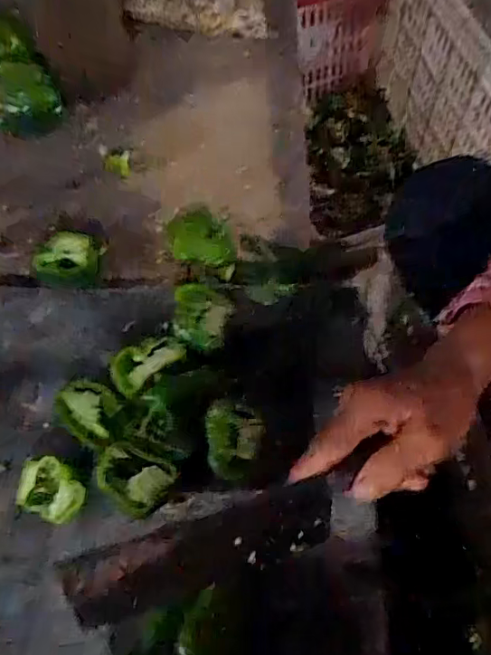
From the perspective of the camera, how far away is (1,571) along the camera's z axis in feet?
1.300

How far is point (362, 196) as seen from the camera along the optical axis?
954mm

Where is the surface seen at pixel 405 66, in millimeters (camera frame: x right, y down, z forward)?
(319, -513, 1025)

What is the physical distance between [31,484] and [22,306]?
17.4 cm

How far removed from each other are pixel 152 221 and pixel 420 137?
0.632 m

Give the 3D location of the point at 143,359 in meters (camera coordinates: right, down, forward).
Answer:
(-0.087, 0.029, 0.436)

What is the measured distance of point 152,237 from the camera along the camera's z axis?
54.7 centimetres

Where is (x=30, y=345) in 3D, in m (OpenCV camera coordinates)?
(-0.200, 0.018, 0.482)

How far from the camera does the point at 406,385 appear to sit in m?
0.312

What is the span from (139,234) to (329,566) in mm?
375

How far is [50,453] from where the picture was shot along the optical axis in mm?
433

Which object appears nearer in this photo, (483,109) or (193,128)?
(193,128)

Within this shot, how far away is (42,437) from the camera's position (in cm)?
44.2

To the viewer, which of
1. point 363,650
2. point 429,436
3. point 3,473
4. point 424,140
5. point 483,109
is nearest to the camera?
point 429,436

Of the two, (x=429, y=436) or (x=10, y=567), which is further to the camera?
(x=10, y=567)

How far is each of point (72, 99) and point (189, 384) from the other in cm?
39.5

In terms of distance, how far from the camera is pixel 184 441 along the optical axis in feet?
1.345

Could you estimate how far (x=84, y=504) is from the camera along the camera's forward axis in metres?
0.405

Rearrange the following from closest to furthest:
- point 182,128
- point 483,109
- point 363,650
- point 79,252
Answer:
point 363,650 → point 79,252 → point 182,128 → point 483,109

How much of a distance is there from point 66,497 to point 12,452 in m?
0.072

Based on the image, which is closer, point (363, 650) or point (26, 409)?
point (363, 650)

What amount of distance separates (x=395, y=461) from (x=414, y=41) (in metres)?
0.976

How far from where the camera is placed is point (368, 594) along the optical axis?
1.242 ft
